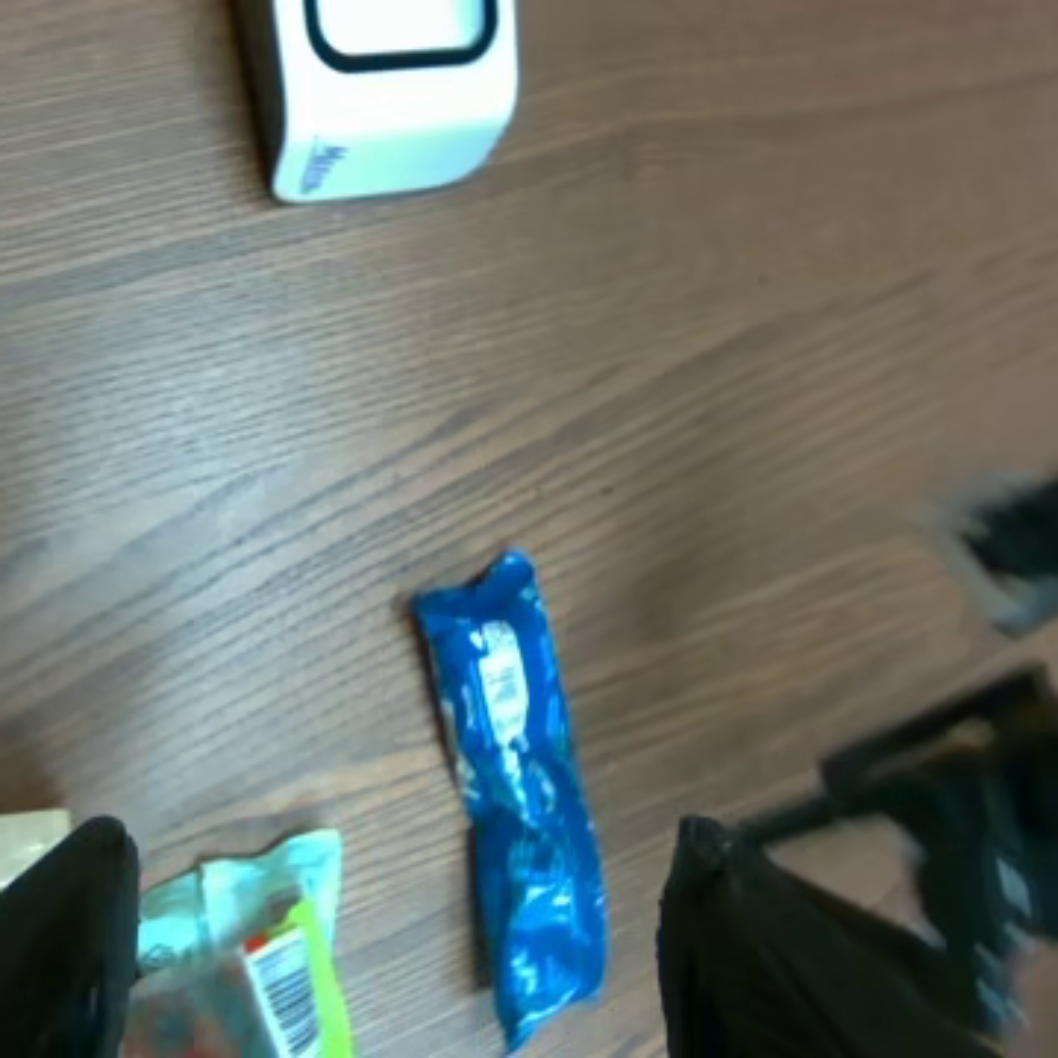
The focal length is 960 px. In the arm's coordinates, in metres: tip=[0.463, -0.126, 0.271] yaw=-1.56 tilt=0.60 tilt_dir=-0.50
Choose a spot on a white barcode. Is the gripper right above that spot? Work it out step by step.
White barcode: pixel (280, 959)
Where the gripper would land: (145, 662)
Gap right in the image ≈ 0.041 m
Gap up in the image ≈ -0.094 m
Image right, in the arm's axes = (cos(yaw), sin(yaw)) = (cos(-1.56), sin(-1.56)) = (0.011, -1.000)
Image up, in the arm's axes = (-sin(yaw), cos(yaw)) = (1.000, 0.011)
Move = gap right · image right + gap up · image up = 0.041 · (0.011, -1.000) + (-0.094) · (1.000, 0.011) = (-0.094, -0.042) m
New position = tip + move = (0.463, -0.126) + (-0.094, -0.042) = (0.369, -0.168) m
Length of the move = √((-0.094)² + (-0.042)²) = 0.103 m
Lined up (within 0.02 m)? 0.103 ≥ 0.02, so no
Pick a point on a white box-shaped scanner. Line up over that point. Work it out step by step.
White box-shaped scanner: pixel (386, 74)
Where the gripper would land: (145, 662)
Gap right in the image ≈ 0.069 m
Gap up in the image ≈ 0.206 m
Image right, in the arm's axes = (cos(yaw), sin(yaw)) = (cos(-1.56), sin(-1.56)) = (0.011, -1.000)
Image up, in the arm's axes = (-sin(yaw), cos(yaw)) = (1.000, 0.011)
Move = gap right · image right + gap up · image up = 0.069 · (0.011, -1.000) + 0.206 · (1.000, 0.011) = (0.207, -0.067) m
New position = tip + move = (0.463, -0.126) + (0.207, -0.067) = (0.670, -0.193) m
Length of the move = √(0.207² + (-0.067)²) = 0.218 m
Lined up to begin with (within 0.02 m)? 0.218 ≥ 0.02, so no
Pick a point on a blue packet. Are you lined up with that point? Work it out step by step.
Blue packet: pixel (483, 618)
Where the gripper would land: (145, 662)
Gap right in the image ≈ 0.129 m
Gap up in the image ≈ 0.018 m
Image right, in the arm's axes = (cos(yaw), sin(yaw)) = (cos(-1.56), sin(-1.56)) = (0.011, -1.000)
Image up, in the arm's axes = (-sin(yaw), cos(yaw)) = (1.000, 0.011)
Move = gap right · image right + gap up · image up = 0.129 · (0.011, -1.000) + 0.018 · (1.000, 0.011) = (0.019, -0.129) m
New position = tip + move = (0.463, -0.126) + (0.019, -0.129) = (0.482, -0.255) m
Length of the move = √(0.019² + (-0.129)²) = 0.130 m
Lined up (within 0.02 m)? 0.130 ≥ 0.02, so no
